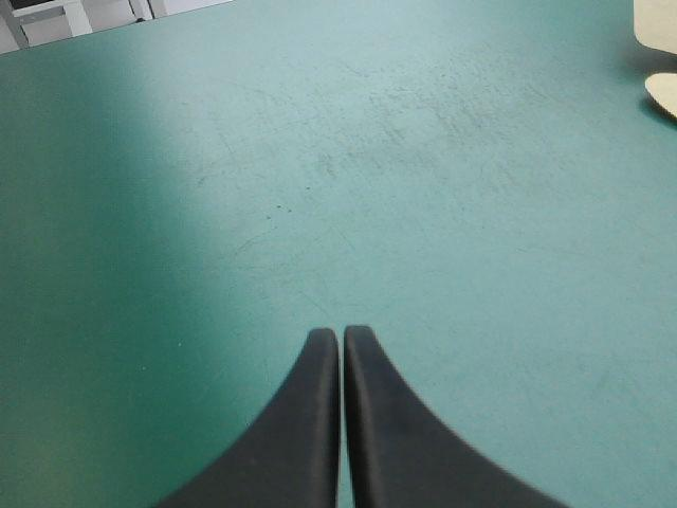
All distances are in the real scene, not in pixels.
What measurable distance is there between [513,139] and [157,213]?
0.304 meters

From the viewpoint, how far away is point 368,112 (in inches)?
19.76

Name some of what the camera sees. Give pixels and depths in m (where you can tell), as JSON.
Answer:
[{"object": "box", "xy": [660, 26]}, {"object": "teal-green cover", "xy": [424, 211], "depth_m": 0.394}]

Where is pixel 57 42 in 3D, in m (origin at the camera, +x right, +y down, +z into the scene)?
(-0.356, -0.238, 0.679)

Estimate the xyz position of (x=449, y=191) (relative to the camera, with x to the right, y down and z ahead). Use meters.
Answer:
(0.089, -0.029, 0.408)

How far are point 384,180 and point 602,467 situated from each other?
0.808 feet

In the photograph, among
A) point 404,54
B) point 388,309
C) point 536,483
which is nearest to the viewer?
point 536,483

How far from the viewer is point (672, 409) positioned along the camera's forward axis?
27.1 centimetres

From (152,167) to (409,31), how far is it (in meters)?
0.349

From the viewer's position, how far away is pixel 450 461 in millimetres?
67

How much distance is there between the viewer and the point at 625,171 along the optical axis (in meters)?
0.408

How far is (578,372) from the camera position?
29.0 cm

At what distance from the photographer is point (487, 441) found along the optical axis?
0.875 feet

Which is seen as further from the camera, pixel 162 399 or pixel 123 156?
pixel 123 156

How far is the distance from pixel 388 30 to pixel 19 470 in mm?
561

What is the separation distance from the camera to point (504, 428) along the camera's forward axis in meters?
0.271

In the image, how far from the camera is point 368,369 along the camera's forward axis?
9.5cm

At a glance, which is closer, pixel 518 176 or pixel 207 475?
pixel 207 475
